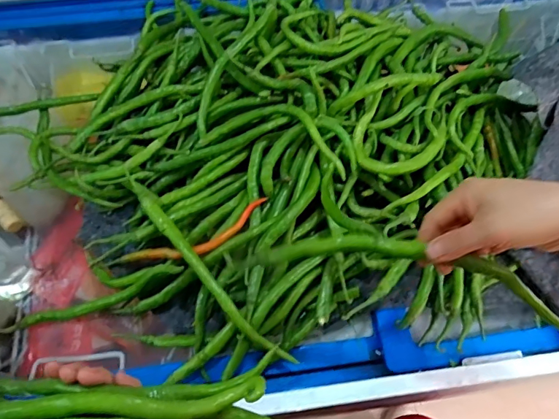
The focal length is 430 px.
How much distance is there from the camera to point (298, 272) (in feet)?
1.824

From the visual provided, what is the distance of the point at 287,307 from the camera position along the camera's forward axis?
55.3 cm

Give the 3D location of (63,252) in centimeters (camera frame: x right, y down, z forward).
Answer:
(-37.0, 7.4, 74.2)

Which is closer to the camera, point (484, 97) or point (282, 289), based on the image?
point (282, 289)

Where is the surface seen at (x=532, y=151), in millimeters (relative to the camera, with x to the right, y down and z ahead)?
(355, -81, 607)

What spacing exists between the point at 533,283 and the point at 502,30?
48.2cm

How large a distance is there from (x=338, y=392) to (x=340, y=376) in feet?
0.117

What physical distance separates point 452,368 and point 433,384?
0.104 feet

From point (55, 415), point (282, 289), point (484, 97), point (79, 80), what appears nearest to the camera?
point (55, 415)

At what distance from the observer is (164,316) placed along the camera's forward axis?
0.578 metres

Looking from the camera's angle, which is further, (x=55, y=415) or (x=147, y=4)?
(x=147, y=4)

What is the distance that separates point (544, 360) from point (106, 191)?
2.031ft

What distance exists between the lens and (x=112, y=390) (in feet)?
1.045

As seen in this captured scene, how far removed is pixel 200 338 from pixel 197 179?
208 millimetres

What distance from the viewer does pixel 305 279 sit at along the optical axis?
22.10 inches

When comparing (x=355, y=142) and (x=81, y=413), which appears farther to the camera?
(x=355, y=142)

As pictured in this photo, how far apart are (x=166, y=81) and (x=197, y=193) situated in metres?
0.211

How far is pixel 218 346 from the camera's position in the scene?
532 mm

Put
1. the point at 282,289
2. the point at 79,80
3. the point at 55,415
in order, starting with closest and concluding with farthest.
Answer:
the point at 55,415 < the point at 282,289 < the point at 79,80

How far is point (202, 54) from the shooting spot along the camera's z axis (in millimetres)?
692

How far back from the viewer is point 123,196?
2.002 ft

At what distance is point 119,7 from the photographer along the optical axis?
0.863m

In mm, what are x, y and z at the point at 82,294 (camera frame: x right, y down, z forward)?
(-338, 145, 740)
